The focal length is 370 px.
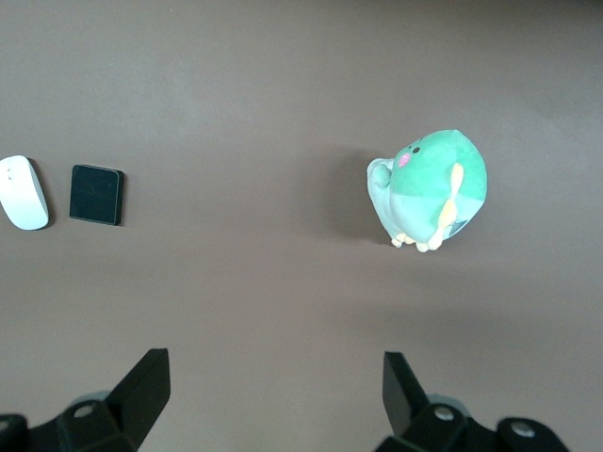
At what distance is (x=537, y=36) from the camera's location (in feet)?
1.693

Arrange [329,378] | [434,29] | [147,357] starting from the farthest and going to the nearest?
[329,378] → [434,29] → [147,357]

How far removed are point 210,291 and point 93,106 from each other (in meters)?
0.331

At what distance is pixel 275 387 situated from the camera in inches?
23.55

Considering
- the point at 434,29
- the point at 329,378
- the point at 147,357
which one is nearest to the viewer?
the point at 147,357

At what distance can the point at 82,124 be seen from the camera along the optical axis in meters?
0.547

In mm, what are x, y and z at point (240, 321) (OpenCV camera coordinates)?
(-101, 151, 585)

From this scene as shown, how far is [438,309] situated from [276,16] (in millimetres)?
504

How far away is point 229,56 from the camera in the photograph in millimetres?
529

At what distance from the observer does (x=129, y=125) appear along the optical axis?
0.546 m

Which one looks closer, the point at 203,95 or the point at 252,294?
the point at 203,95

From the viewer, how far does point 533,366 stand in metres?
0.583

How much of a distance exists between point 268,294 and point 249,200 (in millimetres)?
151

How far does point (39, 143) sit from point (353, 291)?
0.536 meters

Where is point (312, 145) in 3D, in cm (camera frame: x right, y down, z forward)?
(1.3, -12.3, 54.5)

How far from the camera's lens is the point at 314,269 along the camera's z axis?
57.1 cm

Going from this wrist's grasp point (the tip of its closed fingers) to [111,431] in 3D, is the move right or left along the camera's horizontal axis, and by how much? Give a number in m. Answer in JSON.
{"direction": "left", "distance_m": 0.044}

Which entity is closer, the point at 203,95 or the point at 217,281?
the point at 203,95

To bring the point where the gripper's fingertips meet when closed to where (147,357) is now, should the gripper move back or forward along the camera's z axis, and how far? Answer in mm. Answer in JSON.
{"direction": "back", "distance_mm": 25}

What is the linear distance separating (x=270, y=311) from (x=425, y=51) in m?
0.454

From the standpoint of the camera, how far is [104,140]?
1.805 ft

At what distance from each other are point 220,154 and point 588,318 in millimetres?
630

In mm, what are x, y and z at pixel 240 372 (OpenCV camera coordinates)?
(-104, 238, 596)

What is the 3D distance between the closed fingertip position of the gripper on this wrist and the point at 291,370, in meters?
0.464

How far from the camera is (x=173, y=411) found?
1.996ft

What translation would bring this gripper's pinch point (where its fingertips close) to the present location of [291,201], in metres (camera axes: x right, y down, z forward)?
(-0.008, -0.099, 0.393)
